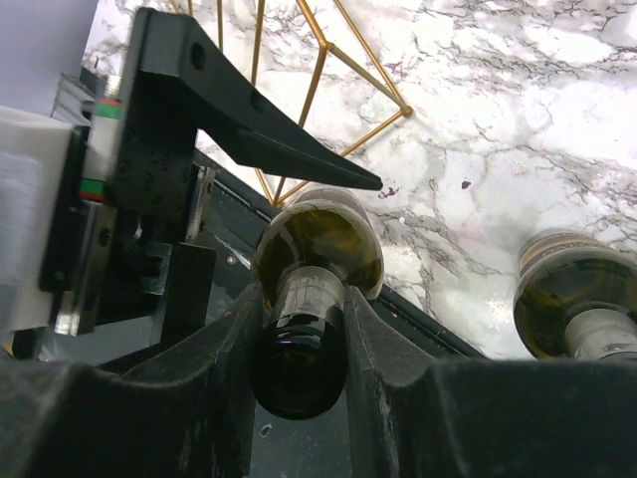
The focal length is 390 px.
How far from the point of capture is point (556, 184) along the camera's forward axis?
365mm

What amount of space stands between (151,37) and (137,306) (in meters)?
0.099

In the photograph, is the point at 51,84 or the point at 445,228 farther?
the point at 51,84

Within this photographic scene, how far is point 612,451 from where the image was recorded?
0.029 meters

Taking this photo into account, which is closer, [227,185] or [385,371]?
[385,371]

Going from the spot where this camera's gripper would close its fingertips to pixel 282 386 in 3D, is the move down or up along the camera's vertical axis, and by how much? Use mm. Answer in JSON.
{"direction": "down", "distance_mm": 23}

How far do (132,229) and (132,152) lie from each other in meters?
0.040

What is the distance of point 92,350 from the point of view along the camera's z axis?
70.8cm

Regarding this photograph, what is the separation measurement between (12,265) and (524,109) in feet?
1.341

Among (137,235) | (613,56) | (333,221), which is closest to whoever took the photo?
(137,235)

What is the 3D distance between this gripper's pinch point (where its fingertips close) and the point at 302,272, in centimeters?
1.6

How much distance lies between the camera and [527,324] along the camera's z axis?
21.2 cm

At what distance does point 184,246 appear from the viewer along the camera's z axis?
167 millimetres

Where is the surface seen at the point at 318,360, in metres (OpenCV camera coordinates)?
(-0.001, 0.034, 0.112)

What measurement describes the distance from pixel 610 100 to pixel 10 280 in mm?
435

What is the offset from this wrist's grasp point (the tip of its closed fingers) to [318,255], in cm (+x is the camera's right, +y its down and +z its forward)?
(0.4, -1.3, 3.8)

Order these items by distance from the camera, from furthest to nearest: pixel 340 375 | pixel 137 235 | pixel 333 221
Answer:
pixel 333 221
pixel 137 235
pixel 340 375

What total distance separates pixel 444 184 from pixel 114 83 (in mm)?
351

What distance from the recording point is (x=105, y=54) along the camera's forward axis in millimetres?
629

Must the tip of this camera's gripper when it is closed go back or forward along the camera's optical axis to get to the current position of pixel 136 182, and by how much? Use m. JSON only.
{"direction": "back", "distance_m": 0.026}

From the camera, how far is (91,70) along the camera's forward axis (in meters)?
0.649

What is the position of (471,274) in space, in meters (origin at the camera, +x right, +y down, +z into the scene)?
(0.156, 0.034, 0.407)

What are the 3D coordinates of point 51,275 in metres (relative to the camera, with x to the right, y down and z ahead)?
(-0.076, 0.009, 0.109)

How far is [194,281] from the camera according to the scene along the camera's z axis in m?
0.180

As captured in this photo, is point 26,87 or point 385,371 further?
point 26,87

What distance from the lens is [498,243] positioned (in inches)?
15.46

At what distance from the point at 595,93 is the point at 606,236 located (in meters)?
0.129
